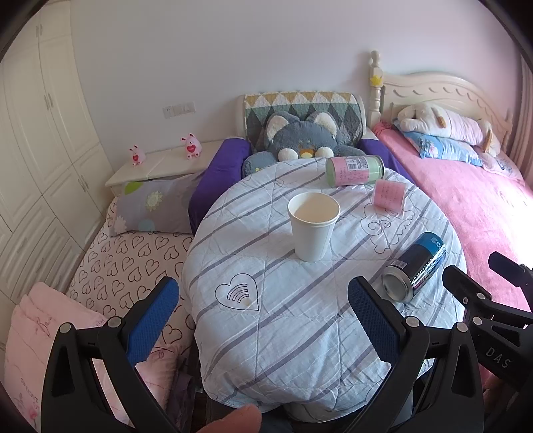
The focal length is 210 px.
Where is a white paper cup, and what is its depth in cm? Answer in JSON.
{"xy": [313, 212], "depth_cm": 31.8}
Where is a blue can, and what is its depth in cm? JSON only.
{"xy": [402, 278], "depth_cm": 21.7}
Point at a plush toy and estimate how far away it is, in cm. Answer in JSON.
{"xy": [291, 137], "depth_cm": 95.6}
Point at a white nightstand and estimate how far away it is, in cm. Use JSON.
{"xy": [173, 161], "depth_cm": 125.9}
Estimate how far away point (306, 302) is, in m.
0.269
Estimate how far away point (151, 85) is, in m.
1.093
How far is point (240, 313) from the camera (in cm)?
26.8
